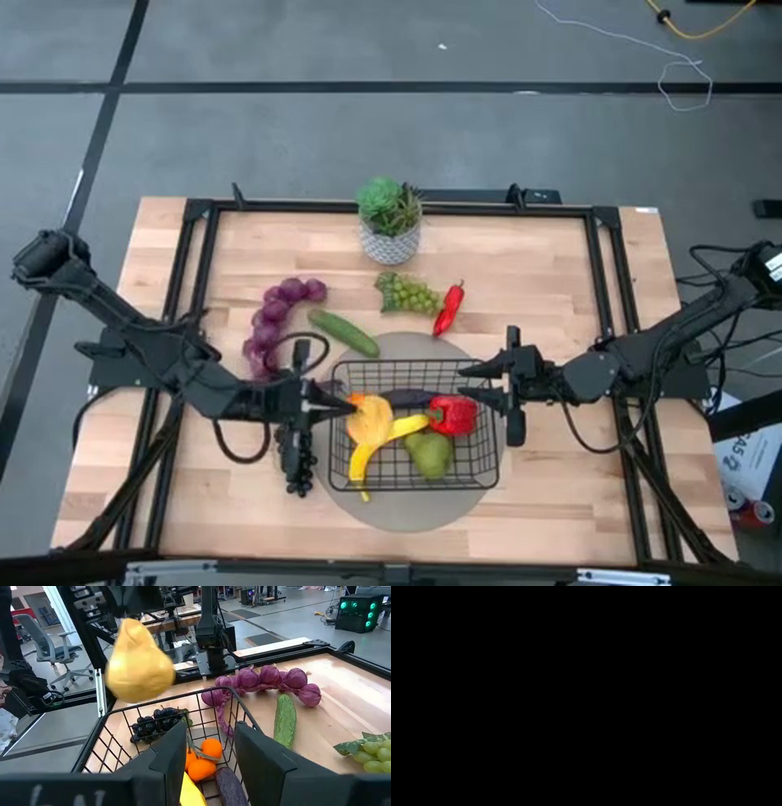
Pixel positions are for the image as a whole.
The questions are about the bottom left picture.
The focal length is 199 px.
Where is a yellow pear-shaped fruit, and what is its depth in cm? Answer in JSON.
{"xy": [137, 662], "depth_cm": 18.9}
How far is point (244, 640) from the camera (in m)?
3.494
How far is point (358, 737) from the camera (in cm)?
34.0
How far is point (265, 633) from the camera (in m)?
3.566
